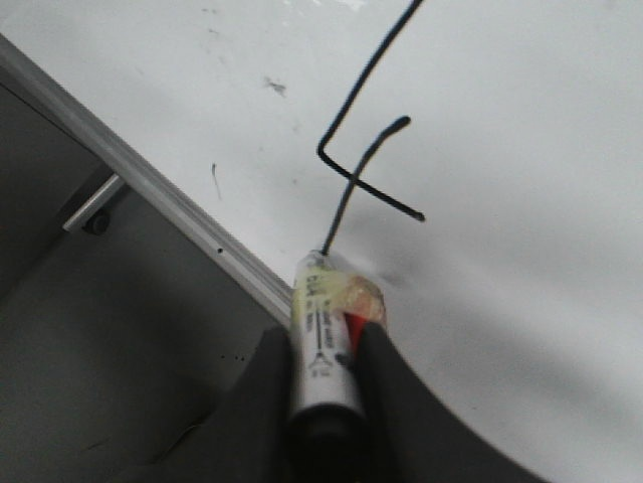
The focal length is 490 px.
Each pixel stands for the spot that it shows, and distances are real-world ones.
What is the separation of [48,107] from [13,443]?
124.0cm

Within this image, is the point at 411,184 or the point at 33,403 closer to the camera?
the point at 411,184

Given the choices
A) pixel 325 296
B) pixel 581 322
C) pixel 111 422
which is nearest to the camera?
pixel 325 296

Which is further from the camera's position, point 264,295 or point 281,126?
point 264,295

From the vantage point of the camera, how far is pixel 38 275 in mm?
1327

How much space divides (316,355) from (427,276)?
0.091 meters

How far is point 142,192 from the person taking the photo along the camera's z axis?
0.878 feet

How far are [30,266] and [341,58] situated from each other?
139.3 centimetres

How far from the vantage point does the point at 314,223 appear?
0.684 feet

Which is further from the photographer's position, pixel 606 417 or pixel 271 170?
pixel 271 170

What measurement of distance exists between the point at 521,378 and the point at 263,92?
0.147m

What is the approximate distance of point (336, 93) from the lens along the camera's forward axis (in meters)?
0.183

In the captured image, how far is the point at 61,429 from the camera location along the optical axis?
1200mm

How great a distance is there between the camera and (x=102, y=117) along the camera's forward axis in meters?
0.277

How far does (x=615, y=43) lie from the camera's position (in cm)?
12.9

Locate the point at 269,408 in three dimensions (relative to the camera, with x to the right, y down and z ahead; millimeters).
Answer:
(-9, 28, 79)

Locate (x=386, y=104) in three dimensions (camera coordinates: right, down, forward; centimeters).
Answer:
(2.1, -4.4, 17.2)

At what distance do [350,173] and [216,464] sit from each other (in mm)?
138

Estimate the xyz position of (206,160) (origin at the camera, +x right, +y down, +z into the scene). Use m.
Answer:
(-0.057, -0.034, 0.237)

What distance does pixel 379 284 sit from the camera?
0.198 metres

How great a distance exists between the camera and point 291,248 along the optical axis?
220 millimetres

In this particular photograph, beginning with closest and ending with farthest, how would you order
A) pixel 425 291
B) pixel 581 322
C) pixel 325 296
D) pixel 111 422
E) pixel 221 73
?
pixel 325 296, pixel 581 322, pixel 425 291, pixel 221 73, pixel 111 422
